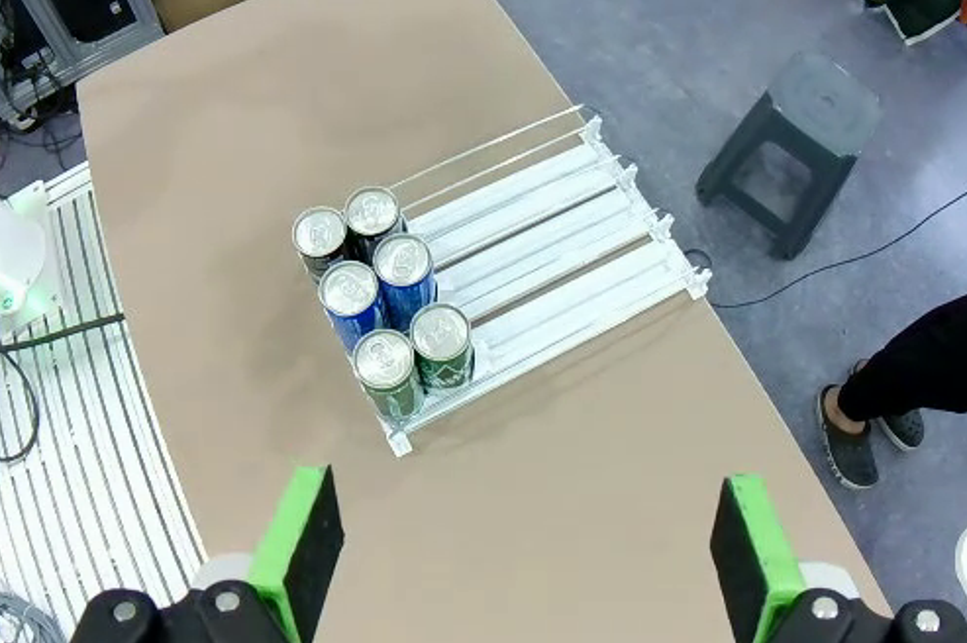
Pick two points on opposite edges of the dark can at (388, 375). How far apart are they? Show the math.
True size: about 4.6 cm
Edge pixels: (365, 387), (414, 363)
Apparent size = sqrt((414 - 365)^2 + (387 - 363)^2) = 55 px
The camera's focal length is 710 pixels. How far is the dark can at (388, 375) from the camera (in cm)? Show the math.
Distance from the camera = focal length * true size / apparent size = 710 * 4.6 / 55 = 59.4 cm
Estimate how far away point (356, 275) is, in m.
0.603
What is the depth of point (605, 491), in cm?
67.9
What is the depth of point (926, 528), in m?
1.562
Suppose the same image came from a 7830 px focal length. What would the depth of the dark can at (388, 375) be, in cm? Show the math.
Distance from the camera = focal length * true size / apparent size = 7830 * 4.6 / 55 = 654.9 cm
